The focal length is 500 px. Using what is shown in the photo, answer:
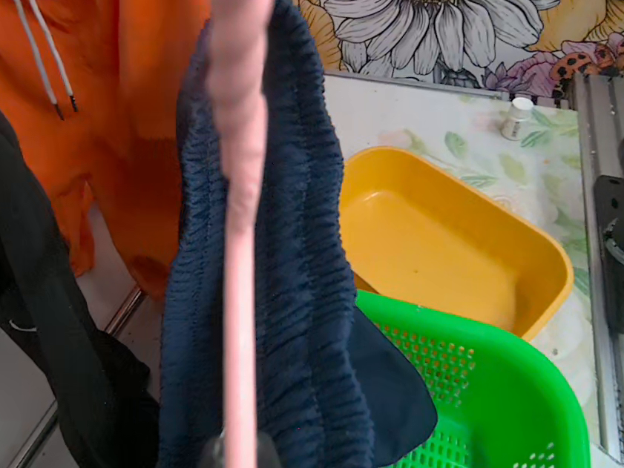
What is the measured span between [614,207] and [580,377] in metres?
0.20

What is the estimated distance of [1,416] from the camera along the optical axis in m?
0.46

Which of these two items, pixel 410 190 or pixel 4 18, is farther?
pixel 410 190

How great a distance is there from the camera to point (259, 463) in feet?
0.28

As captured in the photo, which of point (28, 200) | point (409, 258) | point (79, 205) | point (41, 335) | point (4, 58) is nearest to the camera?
point (28, 200)

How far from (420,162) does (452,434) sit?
0.877ft

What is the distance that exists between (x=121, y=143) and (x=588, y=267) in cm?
49.7

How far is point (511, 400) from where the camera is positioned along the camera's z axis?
16.44 inches

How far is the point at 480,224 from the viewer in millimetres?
566

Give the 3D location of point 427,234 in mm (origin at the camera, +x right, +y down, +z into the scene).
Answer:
(127, -3, 599)

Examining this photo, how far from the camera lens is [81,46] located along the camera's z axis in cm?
41.9

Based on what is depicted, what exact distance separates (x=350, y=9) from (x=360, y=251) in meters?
0.42

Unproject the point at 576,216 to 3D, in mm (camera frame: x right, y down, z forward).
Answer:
(296, -22, 618)

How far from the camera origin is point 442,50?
0.81 metres

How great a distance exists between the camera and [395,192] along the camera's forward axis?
619mm

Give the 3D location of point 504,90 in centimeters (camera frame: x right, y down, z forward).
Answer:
(30.2, -22.1, 83.6)

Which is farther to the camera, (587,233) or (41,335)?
(587,233)

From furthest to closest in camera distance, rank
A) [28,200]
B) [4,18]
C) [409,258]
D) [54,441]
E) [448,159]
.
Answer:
[448,159] → [409,258] → [54,441] → [4,18] → [28,200]

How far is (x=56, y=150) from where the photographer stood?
478mm

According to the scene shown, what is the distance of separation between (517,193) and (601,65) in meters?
0.28

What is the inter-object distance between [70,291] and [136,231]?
28.0 cm

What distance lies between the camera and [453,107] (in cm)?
74.8

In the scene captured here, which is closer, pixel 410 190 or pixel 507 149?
pixel 410 190
